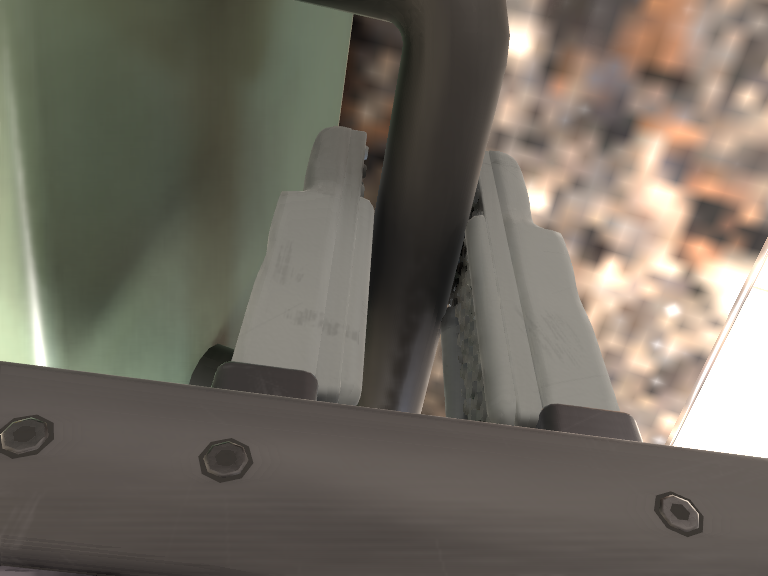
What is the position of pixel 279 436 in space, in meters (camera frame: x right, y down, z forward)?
(-0.010, 0.014, 0.064)

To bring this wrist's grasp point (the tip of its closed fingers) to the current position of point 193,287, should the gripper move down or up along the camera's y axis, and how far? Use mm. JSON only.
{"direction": "down", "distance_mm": 21}

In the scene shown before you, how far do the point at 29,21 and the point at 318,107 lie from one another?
99 millimetres

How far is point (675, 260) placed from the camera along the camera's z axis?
215mm

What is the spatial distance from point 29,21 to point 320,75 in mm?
96

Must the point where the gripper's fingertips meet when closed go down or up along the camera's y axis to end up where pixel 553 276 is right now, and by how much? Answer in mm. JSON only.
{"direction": "down", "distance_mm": 19}

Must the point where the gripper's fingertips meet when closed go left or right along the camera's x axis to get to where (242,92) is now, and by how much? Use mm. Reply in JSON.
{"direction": "left", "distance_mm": 35}

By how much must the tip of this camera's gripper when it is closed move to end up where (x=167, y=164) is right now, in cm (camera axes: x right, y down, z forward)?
(-4.5, -0.2, -2.8)

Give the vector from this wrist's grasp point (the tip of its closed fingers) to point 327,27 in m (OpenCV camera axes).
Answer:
(-0.020, -0.045, 0.018)

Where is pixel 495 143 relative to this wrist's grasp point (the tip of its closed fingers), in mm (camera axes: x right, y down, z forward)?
(31, -26, 67)

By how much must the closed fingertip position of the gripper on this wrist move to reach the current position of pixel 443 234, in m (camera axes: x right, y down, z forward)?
(0.005, 0.011, -0.030)

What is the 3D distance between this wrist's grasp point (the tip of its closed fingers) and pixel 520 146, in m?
0.08

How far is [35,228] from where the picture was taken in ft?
0.33

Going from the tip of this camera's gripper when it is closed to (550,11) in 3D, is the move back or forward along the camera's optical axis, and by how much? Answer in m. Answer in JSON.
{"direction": "forward", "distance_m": 0.045}

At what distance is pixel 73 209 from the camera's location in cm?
10.4

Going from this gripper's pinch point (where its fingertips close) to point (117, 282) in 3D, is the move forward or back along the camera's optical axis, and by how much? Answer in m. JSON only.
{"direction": "back", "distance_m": 0.032}

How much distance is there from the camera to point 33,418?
0.06 m

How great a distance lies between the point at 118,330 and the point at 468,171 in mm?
71

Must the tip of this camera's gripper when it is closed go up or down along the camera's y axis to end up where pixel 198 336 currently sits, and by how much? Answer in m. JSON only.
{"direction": "down", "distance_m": 0.032}

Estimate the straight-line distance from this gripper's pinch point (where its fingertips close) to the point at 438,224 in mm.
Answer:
33
